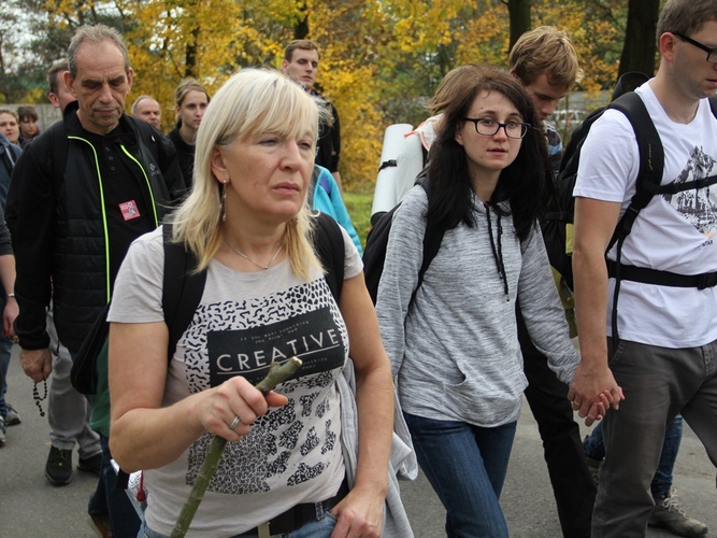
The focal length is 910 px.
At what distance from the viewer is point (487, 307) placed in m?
3.09

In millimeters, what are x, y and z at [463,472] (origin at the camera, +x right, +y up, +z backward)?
(346, -669, -2986)

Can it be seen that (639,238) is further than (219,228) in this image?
Yes

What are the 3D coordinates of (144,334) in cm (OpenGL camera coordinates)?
(-49, -15, -206)

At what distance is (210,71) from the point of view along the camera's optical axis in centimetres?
1423

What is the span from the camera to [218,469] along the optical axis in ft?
7.16

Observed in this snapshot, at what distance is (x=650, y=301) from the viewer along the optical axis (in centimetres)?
324

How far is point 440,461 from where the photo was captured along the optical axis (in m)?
3.04

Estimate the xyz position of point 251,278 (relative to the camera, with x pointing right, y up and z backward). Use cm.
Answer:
(-26, -2, -221)

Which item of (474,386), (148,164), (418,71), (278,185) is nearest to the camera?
(278,185)

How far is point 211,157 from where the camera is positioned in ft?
7.28

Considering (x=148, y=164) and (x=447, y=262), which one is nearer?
(x=447, y=262)

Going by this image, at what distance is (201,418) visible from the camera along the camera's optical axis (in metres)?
1.83

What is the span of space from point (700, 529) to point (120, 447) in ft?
10.5

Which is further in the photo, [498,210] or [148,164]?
[148,164]

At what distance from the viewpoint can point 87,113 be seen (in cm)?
378

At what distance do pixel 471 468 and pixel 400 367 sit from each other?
41 centimetres

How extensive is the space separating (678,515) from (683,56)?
7.42 feet

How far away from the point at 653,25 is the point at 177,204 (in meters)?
6.67

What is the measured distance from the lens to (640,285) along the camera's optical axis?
10.7 feet

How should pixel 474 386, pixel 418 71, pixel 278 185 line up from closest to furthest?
pixel 278 185
pixel 474 386
pixel 418 71

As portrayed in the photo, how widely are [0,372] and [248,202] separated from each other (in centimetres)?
319

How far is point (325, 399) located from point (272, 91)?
0.78 m
